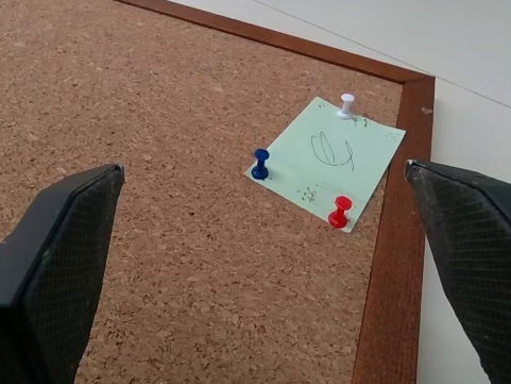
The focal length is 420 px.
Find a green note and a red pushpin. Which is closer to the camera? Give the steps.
Green note: at (327, 156), depth ≈ 19.7 cm
Red pushpin: at (337, 218), depth ≈ 16.6 cm
Comparison: 16.6 < 19.7
Closer to the camera: red pushpin
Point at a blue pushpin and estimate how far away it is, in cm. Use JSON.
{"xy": [258, 172], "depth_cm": 18.1}
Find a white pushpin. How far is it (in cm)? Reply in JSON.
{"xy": [348, 98], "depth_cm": 21.5}
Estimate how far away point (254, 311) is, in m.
0.137
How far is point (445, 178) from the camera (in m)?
0.087
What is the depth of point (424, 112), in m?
0.229
